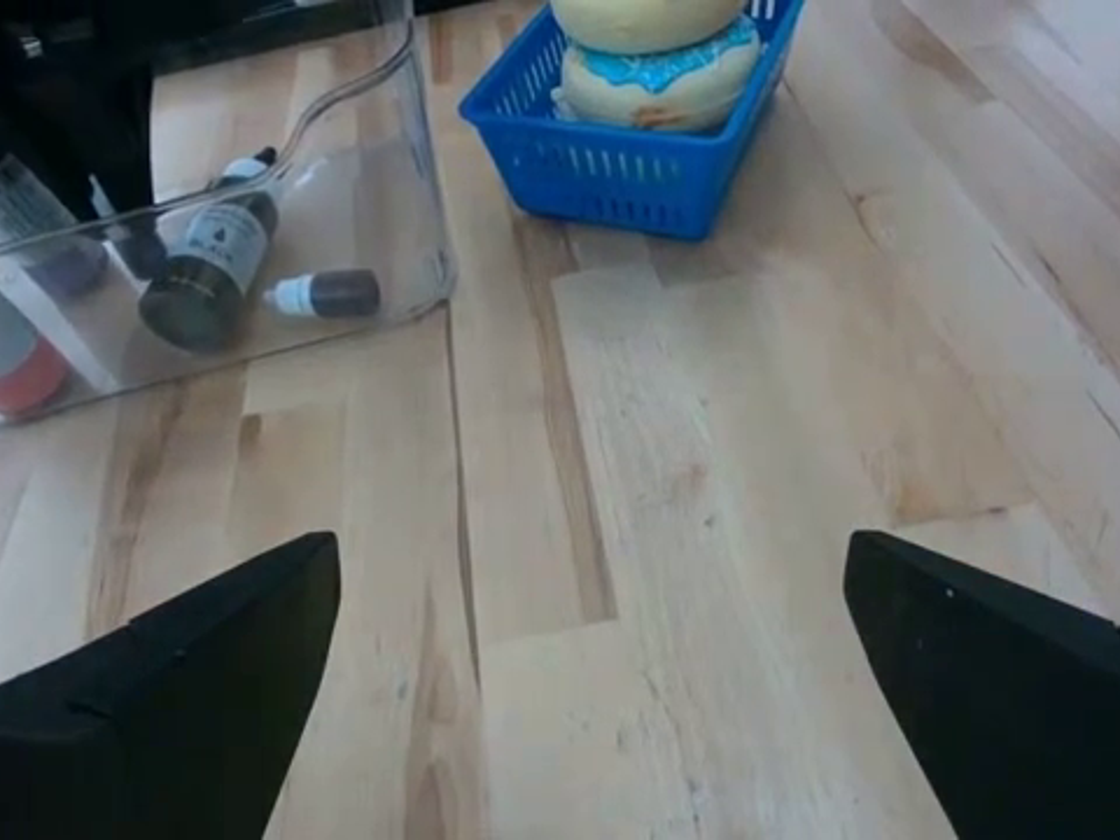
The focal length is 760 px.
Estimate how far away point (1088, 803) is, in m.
0.07
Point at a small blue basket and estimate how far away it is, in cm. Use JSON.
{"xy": [612, 176], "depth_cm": 30.4}
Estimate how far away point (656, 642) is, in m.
0.22
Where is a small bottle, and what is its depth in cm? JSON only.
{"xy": [192, 299], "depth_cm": 28.7}
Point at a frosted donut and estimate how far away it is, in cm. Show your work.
Position in the image: (670, 92)
Opposite edges: (564, 99), (753, 68)
Size in pixels = sqrt((753 - 564)^2 + (99 - 68)^2) = 192 px
Physical size ≈ 7.6 cm
Distance from the camera = focal length * physical size / size in pixels = 760 * 7.6 / 192 = 30.1 cm
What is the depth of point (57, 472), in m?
0.30
